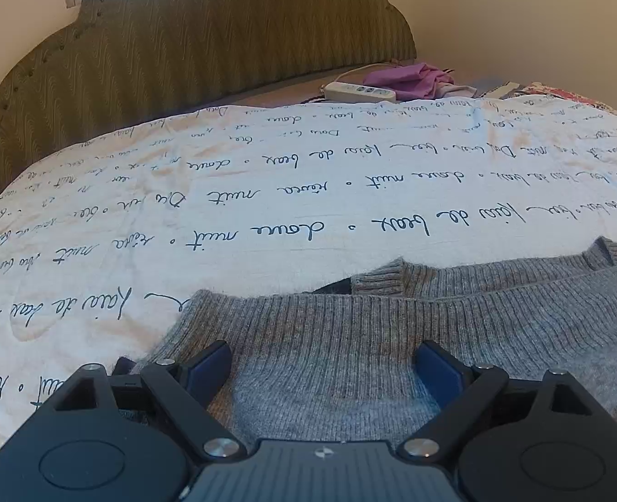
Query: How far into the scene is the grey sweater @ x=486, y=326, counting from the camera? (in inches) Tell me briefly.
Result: Somewhere near 5.2 in.
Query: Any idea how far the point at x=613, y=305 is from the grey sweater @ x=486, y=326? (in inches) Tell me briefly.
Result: Estimated: 3.5 in.
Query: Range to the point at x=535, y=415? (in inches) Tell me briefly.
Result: Close to 2.4 in.
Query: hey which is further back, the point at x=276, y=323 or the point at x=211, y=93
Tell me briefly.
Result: Probably the point at x=211, y=93.
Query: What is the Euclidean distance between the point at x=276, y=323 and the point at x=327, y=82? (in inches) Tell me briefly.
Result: Estimated: 41.5 in.
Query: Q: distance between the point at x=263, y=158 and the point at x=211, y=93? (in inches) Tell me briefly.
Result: Just about 27.1 in.
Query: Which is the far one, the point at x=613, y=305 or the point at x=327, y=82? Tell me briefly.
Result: It would be the point at x=327, y=82.
